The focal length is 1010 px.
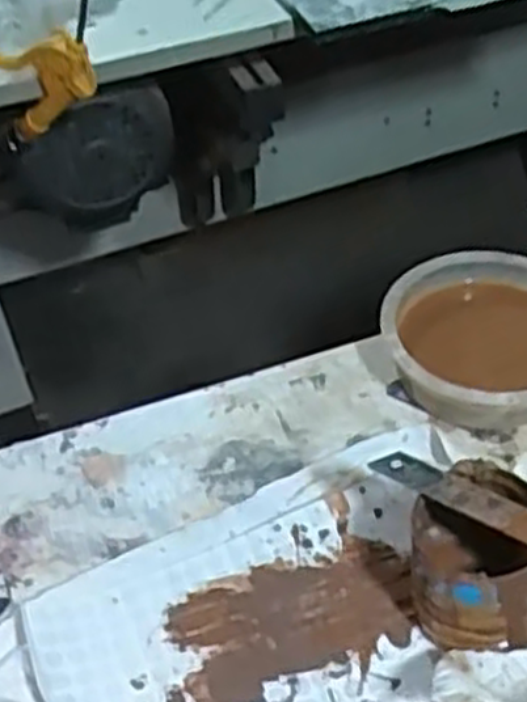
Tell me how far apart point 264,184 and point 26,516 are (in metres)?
1.079

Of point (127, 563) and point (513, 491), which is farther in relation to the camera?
point (127, 563)

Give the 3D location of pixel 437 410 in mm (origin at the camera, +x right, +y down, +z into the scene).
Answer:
(104, 37, 598)

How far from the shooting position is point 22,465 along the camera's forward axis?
23.18 inches

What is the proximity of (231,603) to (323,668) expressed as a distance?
2.39 inches

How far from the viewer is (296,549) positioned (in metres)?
0.531

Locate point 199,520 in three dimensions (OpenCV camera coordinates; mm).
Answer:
(-35, 94, 553)

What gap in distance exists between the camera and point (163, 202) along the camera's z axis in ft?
4.820

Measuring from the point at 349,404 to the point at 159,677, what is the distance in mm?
206

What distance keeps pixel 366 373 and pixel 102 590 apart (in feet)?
0.707

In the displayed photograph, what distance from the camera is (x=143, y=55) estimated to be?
0.902m

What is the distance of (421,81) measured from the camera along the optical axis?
158.2cm

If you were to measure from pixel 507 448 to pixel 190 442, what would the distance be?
0.188m

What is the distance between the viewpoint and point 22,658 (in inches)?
19.62

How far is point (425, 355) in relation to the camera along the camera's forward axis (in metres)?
0.624

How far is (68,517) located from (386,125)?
3.780 feet

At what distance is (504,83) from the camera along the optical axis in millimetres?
1659

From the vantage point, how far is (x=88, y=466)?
0.585 metres

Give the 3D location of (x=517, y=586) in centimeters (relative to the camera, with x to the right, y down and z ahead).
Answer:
(11.4, 10.6, 44.1)
